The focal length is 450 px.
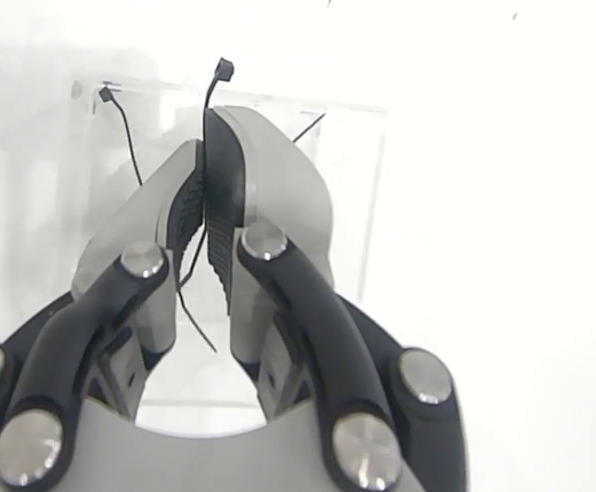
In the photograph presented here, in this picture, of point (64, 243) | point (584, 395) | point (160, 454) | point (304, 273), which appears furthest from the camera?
point (584, 395)

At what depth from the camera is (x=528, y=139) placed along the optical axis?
20.1cm

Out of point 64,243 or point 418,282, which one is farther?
point 418,282

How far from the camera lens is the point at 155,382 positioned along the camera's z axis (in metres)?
0.18

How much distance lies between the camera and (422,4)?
168 millimetres

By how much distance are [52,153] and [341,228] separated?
0.375 ft

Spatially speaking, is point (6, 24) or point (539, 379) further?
point (539, 379)

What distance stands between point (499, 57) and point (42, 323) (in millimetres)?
189

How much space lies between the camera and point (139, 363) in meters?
0.09

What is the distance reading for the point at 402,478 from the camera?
0.225 ft

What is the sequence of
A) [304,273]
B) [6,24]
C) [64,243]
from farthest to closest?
[64,243] > [6,24] > [304,273]

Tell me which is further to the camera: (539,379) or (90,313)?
(539,379)

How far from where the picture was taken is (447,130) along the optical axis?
18.8 cm

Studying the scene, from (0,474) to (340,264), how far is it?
147 millimetres

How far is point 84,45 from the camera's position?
0.438 feet

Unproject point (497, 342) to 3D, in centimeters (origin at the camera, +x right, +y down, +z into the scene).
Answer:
(8.0, 3.5, 22.6)

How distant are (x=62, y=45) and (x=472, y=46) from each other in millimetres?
158

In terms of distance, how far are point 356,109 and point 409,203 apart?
4.5 cm

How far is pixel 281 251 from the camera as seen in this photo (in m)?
0.09

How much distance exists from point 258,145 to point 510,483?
0.21m

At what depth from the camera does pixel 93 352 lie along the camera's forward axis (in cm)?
7.2

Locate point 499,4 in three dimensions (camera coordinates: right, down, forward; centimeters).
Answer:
(7.9, -9.7, 17.8)

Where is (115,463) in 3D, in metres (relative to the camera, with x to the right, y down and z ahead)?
(-0.024, 0.027, 0.063)
